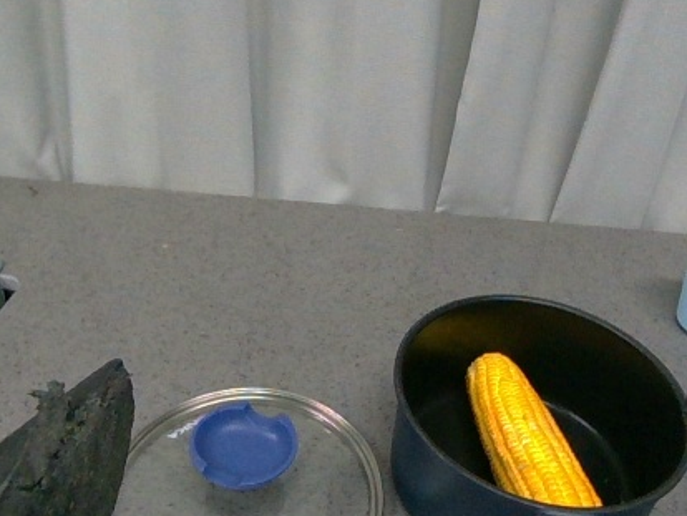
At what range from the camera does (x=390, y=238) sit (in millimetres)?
673

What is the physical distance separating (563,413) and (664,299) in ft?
0.721

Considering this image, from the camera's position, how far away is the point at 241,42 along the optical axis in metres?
0.637

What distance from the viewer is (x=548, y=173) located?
0.693 m

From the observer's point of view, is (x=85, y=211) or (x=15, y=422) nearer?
(x=15, y=422)

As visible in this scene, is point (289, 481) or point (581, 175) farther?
point (581, 175)

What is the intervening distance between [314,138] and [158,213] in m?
0.180

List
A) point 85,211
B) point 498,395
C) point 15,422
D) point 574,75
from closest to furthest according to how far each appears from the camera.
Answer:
point 498,395
point 15,422
point 574,75
point 85,211

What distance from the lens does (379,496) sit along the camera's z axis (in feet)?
1.327

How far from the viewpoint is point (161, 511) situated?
0.390m

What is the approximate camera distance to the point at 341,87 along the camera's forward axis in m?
0.654

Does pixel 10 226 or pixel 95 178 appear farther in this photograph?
pixel 95 178

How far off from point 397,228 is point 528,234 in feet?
0.451

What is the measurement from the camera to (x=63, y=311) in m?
0.552

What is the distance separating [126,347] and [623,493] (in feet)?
1.207

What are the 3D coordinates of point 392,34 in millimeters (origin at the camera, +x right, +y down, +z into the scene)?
(45, -206, 611)

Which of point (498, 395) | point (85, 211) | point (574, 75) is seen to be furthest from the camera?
point (85, 211)

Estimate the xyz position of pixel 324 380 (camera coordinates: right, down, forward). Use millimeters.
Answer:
(-14, 92, 496)

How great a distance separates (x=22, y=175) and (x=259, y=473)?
53.3 cm

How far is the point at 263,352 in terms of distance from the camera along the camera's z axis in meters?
0.519

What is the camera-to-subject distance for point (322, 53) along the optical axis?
63.8 centimetres

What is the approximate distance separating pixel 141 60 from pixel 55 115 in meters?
0.131

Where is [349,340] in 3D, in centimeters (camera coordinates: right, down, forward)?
(0.5, 6.7, 53.6)
